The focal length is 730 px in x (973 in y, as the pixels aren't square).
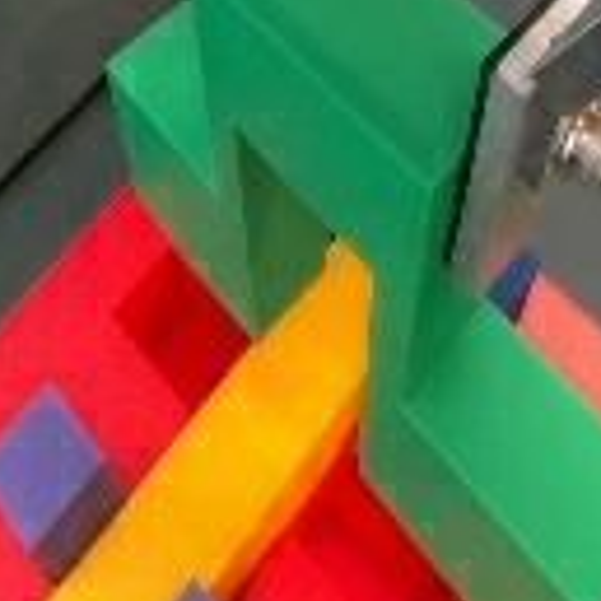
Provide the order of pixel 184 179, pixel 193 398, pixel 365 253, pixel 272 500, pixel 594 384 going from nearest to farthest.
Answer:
pixel 365 253 → pixel 184 179 → pixel 272 500 → pixel 594 384 → pixel 193 398

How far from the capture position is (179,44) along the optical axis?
0.22 m

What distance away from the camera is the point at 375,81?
0.431 ft

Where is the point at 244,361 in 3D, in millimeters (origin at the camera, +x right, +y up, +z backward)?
(-20, -16, -269)

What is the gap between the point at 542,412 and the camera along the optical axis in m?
0.17

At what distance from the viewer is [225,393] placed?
26.5cm

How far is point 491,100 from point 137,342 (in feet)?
0.82

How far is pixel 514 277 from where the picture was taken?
24.6cm

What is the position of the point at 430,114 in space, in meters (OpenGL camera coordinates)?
(0.023, 0.025, -0.128)

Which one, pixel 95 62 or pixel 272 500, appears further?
pixel 95 62

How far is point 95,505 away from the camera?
0.788 feet

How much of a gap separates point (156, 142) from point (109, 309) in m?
0.11

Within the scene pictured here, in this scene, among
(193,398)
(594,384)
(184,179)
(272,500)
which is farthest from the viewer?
(193,398)

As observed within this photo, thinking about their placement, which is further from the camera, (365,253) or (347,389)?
(347,389)

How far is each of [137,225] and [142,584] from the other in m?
0.13

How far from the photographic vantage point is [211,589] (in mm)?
242

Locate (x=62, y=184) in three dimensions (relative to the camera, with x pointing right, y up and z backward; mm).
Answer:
(-131, 48, -401)

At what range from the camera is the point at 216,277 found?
0.23 m

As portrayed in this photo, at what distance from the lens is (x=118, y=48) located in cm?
42.3

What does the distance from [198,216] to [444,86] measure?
104 millimetres

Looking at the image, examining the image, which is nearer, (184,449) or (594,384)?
(184,449)

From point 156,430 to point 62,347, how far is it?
0.166 feet

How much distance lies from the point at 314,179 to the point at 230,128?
0.100 feet
